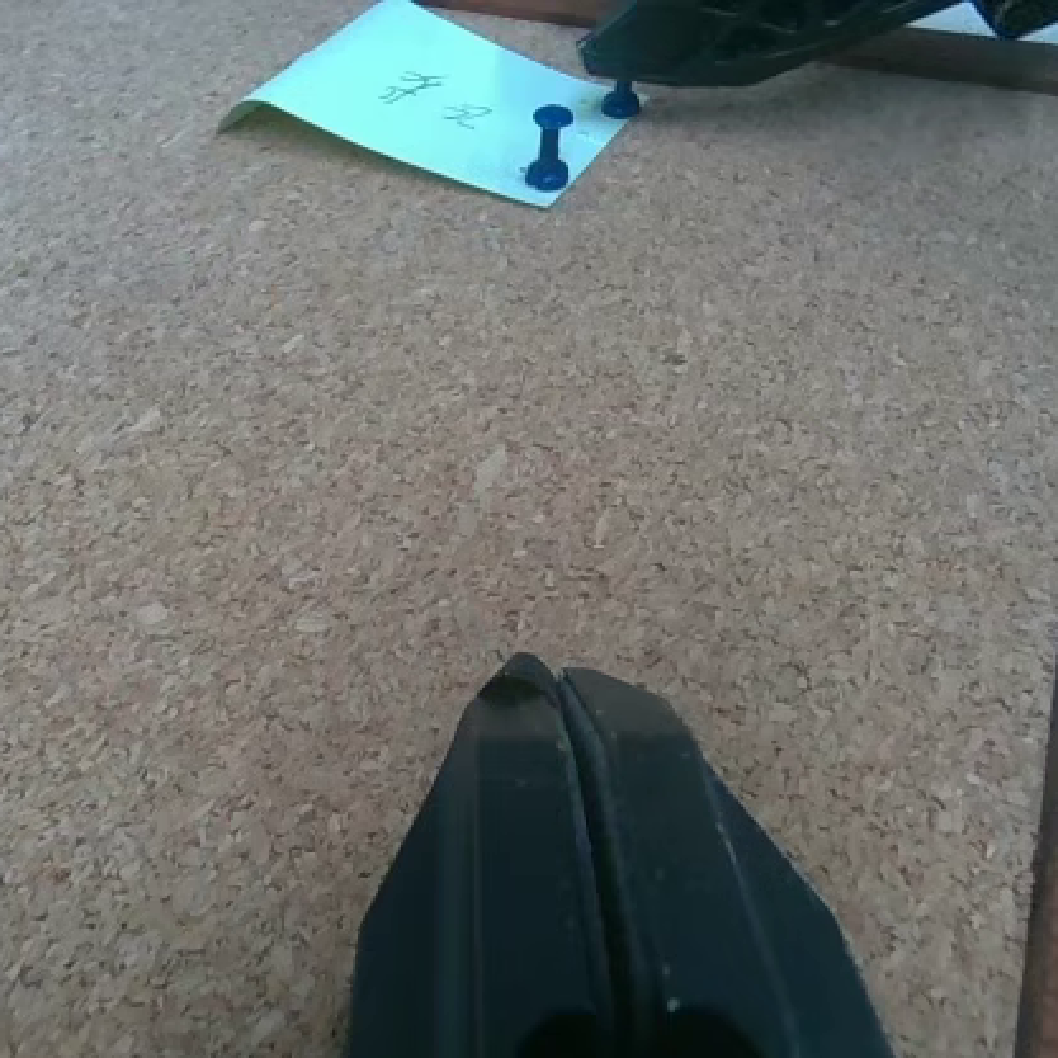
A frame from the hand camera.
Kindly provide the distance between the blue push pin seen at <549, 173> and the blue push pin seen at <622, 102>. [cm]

3.0 centimetres

